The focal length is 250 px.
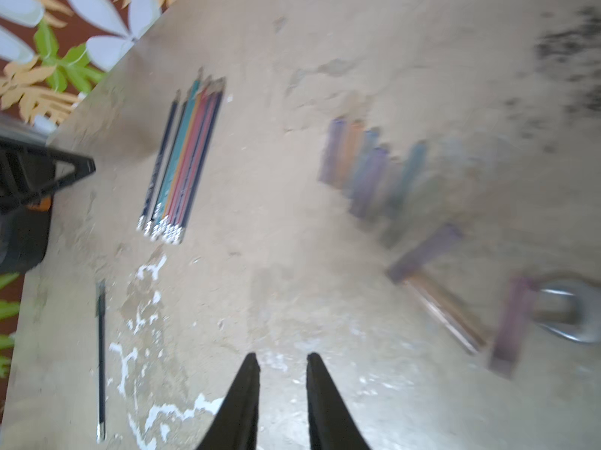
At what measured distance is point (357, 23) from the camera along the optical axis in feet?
0.695

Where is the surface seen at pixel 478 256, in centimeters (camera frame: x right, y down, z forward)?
(9.9, 1.6, 15.1)

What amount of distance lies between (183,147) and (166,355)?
0.227m

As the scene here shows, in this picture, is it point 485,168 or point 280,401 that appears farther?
point 280,401

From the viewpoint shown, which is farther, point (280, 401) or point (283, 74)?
point (283, 74)

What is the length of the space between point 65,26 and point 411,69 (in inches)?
24.21

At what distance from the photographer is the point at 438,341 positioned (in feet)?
0.504

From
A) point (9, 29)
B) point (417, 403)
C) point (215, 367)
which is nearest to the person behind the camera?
point (417, 403)

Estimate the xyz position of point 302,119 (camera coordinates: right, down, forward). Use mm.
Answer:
(1, -87, 224)

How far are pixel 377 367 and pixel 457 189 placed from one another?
0.114 metres

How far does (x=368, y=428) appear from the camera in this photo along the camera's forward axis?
0.536 feet

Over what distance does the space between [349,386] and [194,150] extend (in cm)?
27.2

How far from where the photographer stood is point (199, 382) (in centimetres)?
23.8

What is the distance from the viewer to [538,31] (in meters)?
0.154

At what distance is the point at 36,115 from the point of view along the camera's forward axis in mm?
614

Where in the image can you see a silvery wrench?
(581, 312)

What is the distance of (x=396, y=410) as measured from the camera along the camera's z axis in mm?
158

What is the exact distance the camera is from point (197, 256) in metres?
0.265
